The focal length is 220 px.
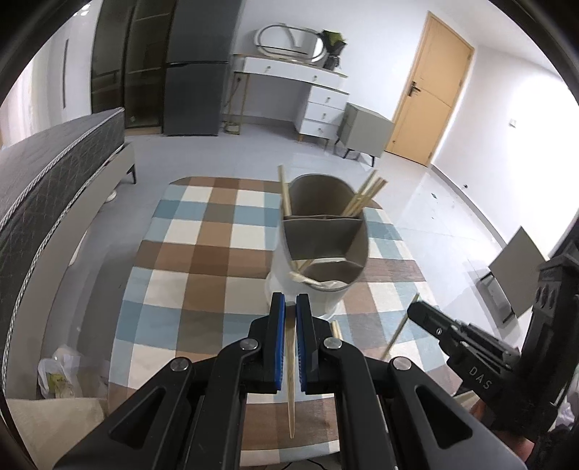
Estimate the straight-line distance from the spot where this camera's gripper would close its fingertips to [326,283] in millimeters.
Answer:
131

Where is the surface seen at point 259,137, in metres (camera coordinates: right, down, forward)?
(-0.256, -0.946, 1.770)

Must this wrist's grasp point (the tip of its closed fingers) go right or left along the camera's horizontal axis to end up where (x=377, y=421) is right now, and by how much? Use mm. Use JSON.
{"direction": "right", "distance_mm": 23}

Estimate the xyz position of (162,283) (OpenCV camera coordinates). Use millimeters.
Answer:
(-195, 58, 303)

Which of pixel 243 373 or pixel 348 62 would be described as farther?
pixel 348 62

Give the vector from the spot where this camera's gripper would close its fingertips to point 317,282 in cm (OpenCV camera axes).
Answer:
(3.3, 0.6, 11.7)

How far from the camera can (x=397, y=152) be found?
2.519m

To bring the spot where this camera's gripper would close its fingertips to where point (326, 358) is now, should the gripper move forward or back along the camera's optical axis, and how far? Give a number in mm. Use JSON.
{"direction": "back", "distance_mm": 58}

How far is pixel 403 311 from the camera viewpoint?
365mm

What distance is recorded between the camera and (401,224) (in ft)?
4.171

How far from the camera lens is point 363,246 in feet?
0.878

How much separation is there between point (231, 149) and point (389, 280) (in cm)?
146.5

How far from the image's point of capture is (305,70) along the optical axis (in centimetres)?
135.5

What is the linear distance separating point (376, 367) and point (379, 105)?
2751 millimetres

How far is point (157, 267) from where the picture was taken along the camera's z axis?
32.0cm

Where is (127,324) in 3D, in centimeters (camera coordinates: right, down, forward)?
(-22.7, 11.0, 24.2)

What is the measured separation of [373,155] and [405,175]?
1.697 feet

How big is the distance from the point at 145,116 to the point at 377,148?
6.825 feet

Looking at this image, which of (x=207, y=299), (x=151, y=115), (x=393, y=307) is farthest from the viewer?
(x=151, y=115)

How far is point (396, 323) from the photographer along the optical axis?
344mm

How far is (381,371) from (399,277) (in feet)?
1.347

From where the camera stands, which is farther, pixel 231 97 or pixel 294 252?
pixel 231 97

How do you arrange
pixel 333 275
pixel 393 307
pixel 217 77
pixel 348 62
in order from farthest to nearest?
1. pixel 348 62
2. pixel 217 77
3. pixel 393 307
4. pixel 333 275

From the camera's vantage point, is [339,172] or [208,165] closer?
[208,165]

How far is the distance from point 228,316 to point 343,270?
0.169 metres

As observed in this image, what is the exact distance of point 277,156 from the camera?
5.129ft

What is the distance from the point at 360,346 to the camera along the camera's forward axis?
0.985 feet
